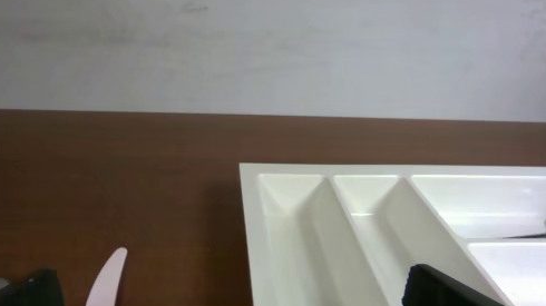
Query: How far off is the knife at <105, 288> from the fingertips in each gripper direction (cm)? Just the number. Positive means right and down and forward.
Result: -10.5, 15.0, 14.3
